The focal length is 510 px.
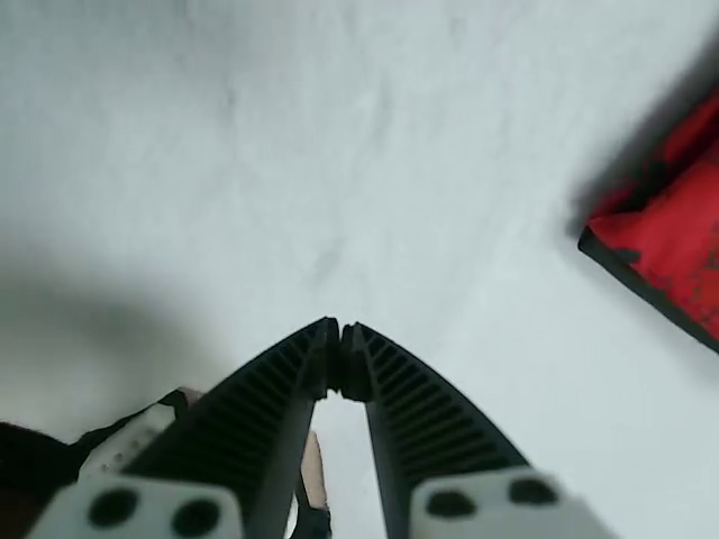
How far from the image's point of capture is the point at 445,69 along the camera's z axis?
20.7 cm

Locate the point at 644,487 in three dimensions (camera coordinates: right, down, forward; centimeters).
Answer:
(15.2, 12.1, 28.2)

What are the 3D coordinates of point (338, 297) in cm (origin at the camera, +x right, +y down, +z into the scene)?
(-1.5, 1.3, 23.6)

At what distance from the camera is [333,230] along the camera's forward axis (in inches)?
8.90

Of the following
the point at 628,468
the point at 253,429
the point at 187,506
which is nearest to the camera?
the point at 187,506

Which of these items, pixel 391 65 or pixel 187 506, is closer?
pixel 187 506

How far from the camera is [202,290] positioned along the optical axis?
0.23 meters

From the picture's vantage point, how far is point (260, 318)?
9.37 inches

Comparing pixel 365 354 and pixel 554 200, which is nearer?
pixel 365 354

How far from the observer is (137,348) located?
240mm

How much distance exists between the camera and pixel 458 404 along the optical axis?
0.326 feet

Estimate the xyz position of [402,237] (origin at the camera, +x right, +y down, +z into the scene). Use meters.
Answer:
(0.015, -0.015, 0.229)

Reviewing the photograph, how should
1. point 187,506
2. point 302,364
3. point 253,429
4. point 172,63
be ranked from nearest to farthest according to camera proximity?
point 187,506 → point 253,429 → point 302,364 → point 172,63

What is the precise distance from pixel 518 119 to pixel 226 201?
13.0cm

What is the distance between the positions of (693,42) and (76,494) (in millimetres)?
255

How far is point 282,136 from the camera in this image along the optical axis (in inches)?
8.36

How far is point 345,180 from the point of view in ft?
0.72

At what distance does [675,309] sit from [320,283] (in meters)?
0.16

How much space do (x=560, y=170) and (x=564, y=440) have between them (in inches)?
5.64

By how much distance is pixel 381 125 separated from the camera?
21.3 cm

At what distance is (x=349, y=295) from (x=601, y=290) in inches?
4.70

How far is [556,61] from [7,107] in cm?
22.4

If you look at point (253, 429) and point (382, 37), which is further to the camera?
point (382, 37)
